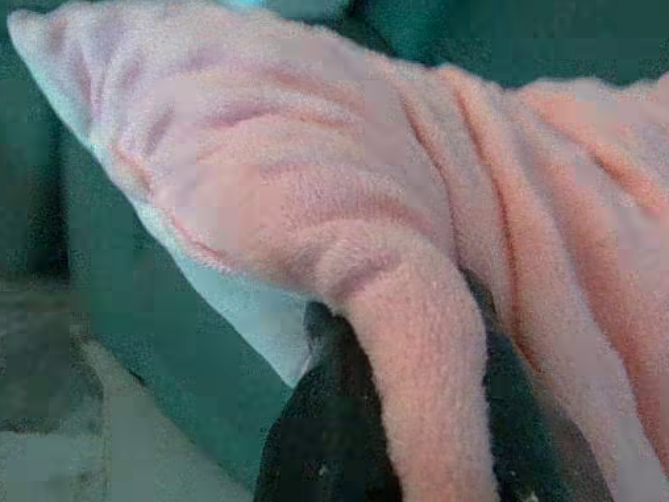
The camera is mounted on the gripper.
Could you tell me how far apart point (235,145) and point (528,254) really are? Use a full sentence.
The distance from point (235,145) to point (528,254) is 0.056 metres.
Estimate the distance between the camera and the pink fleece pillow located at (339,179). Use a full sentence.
The pink fleece pillow located at (339,179) sits 0.079 metres from the camera.
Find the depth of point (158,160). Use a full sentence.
Point (158,160) has a depth from the camera of 0.105 metres.
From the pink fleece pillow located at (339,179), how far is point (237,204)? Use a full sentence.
The 3D distance between the pink fleece pillow located at (339,179) and point (237,204) comes to 0.016 metres.
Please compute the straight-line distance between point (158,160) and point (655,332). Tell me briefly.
Straight-line distance, point (158,160) to point (655,332): 0.096 metres.
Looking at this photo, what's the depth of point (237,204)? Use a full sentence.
The depth of point (237,204) is 0.082 metres.
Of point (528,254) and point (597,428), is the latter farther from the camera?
no
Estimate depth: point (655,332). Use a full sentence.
From where the picture was taken, point (655,332) is about 0.088 metres away.
